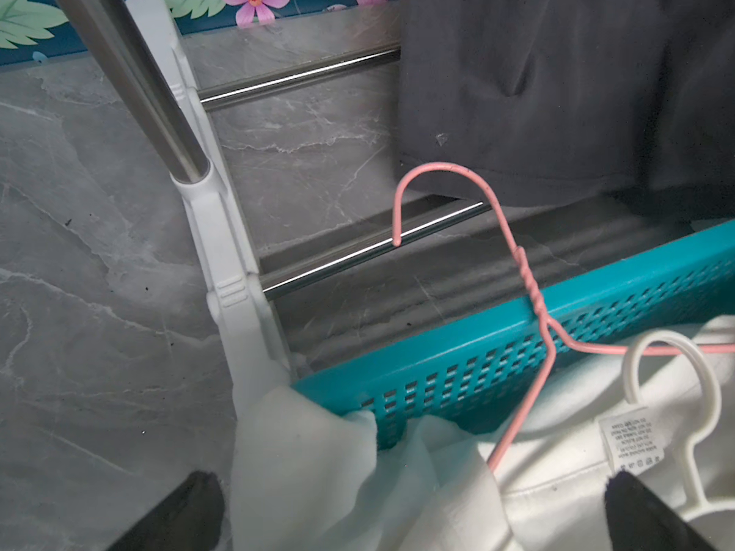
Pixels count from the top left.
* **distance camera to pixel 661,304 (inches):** 8.8
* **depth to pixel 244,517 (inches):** 6.0
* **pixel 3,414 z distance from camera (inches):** 10.8
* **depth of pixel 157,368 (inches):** 11.2
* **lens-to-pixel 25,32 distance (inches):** 15.2
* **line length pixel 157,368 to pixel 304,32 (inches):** 12.2
